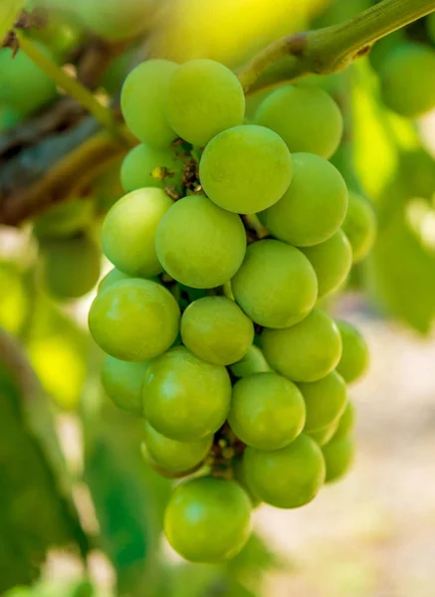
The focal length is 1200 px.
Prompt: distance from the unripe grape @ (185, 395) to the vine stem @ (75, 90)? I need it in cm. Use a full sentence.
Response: A string stretched from the unripe grape @ (185, 395) to the vine stem @ (75, 90) would measure 12.1 centimetres.

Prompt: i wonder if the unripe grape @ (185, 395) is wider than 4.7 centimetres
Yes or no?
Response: No.

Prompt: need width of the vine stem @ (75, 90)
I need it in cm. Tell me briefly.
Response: The true width of the vine stem @ (75, 90) is 0.4 centimetres.

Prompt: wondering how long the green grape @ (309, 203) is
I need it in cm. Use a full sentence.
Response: The longest side of the green grape @ (309, 203) is approximately 2.0 centimetres.

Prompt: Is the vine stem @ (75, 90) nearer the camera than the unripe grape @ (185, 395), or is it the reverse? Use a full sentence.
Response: In this photo, of the vine stem @ (75, 90) and the unripe grape @ (185, 395), the one closer to the camera is the unripe grape.

